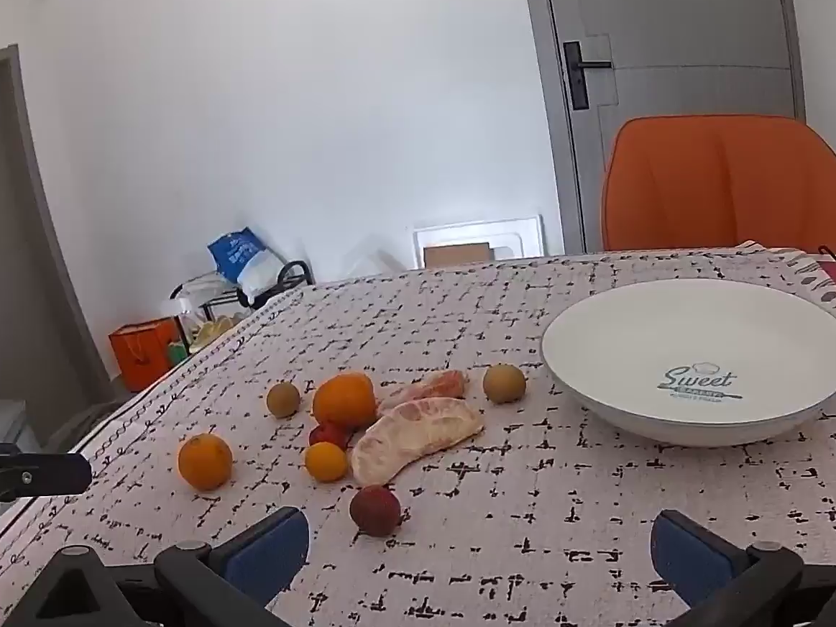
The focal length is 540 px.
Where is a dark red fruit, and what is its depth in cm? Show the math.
Position in the image: (375, 507)
Edges: (357, 492), (394, 529)
Size in the image = √((394 - 357)² + (529 - 492)²) = 52 px
Physical size ≈ 2.6 cm
Distance = focal length · physical size / size in the image = 540 · 2.6 / 52 = 27.0 cm
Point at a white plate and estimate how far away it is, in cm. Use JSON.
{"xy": [678, 362], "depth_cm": 35.6}
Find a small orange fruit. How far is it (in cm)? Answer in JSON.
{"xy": [203, 456], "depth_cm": 31.3}
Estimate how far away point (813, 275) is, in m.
0.451
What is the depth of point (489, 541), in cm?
24.8
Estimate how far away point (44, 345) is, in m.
2.012
